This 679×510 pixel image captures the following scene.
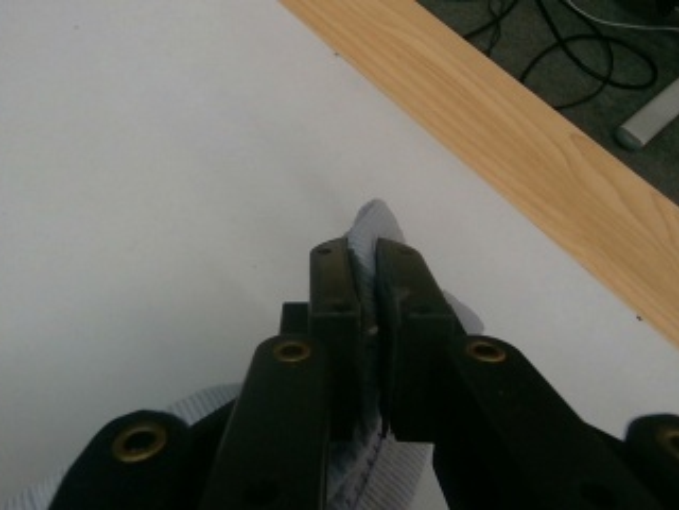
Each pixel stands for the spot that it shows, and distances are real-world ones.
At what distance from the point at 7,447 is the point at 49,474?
0.019 metres

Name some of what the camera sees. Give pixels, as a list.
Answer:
- blue knit (372, 226)

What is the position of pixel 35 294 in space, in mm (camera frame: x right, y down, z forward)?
(-121, 16, 176)

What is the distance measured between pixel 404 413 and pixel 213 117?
0.189 m

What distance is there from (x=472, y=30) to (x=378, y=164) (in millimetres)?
1257

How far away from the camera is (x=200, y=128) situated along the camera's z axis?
0.728 feet

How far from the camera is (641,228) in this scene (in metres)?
0.263

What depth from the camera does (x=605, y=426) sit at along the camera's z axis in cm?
18.9

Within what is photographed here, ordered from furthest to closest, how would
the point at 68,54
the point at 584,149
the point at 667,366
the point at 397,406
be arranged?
the point at 584,149 → the point at 68,54 → the point at 667,366 → the point at 397,406

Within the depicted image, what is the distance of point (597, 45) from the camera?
52.84 inches

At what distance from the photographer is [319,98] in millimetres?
242

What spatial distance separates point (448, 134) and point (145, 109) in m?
0.166

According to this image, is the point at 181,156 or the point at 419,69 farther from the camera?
the point at 419,69

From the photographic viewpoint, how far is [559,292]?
0.699 feet

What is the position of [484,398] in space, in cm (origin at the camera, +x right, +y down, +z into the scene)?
(1.9, 1.9, 6.3)

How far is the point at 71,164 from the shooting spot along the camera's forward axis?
0.665 ft

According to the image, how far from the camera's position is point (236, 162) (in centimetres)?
21.7

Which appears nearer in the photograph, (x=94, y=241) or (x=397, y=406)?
(x=397, y=406)
